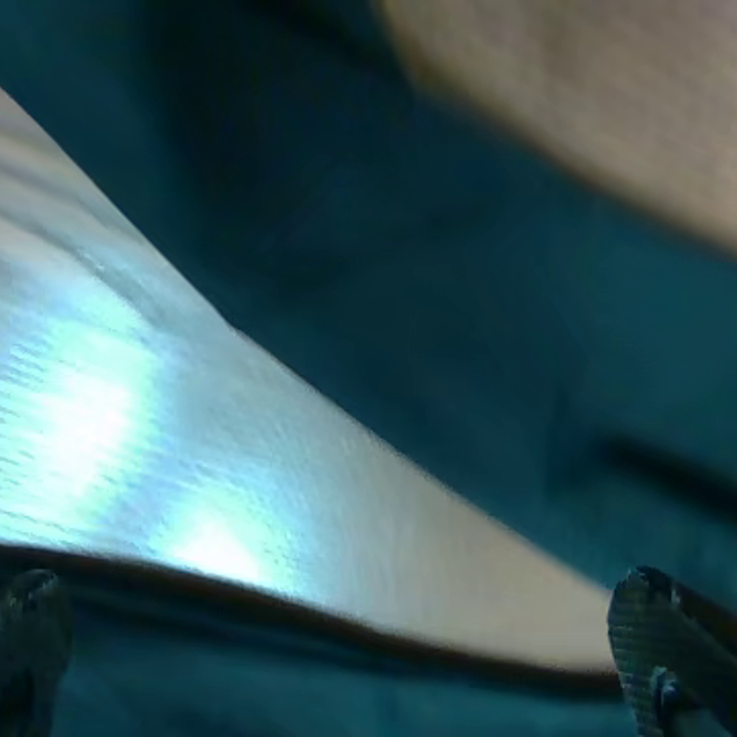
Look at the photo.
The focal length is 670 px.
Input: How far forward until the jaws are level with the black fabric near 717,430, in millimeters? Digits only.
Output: 126
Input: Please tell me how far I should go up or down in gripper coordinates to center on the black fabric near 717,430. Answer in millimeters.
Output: down: 48
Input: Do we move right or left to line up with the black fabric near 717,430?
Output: right
